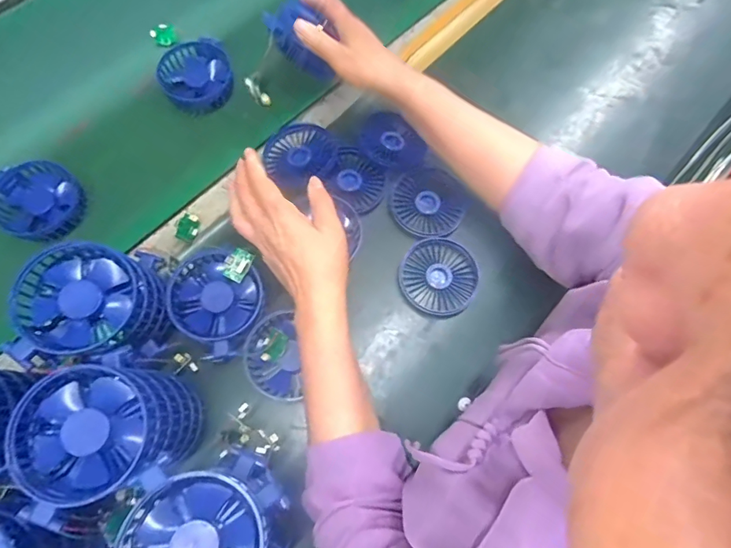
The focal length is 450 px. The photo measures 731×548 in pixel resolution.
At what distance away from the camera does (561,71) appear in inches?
23.70

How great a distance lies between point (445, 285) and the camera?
0.50m

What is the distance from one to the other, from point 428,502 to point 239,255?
0.28m

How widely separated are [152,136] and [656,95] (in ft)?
2.19

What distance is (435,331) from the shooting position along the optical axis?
500 mm

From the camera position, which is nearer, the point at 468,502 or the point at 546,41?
the point at 468,502

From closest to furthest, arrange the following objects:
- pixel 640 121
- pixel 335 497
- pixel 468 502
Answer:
pixel 468 502 → pixel 335 497 → pixel 640 121

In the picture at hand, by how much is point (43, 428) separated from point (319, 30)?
0.42 metres

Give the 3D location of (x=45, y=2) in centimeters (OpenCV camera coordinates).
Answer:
(-45.2, -38.3, 63.8)

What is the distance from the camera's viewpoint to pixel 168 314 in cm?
42.2

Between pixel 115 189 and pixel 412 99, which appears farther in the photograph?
pixel 115 189

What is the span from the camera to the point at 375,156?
1.761 feet

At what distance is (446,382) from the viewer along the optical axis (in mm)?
496

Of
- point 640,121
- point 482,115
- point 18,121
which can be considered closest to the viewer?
point 482,115

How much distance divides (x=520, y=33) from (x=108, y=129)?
0.55 meters

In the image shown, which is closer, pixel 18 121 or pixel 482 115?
pixel 482 115

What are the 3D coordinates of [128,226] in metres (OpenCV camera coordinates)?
(-0.312, -0.062, 0.596)

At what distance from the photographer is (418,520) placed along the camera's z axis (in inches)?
10.77

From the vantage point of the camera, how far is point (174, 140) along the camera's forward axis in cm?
61.6

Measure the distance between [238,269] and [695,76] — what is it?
0.65 metres

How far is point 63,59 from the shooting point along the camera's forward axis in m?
0.67

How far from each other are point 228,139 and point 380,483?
0.50 m

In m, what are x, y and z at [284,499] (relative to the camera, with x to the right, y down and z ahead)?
(-0.059, 0.163, 0.328)
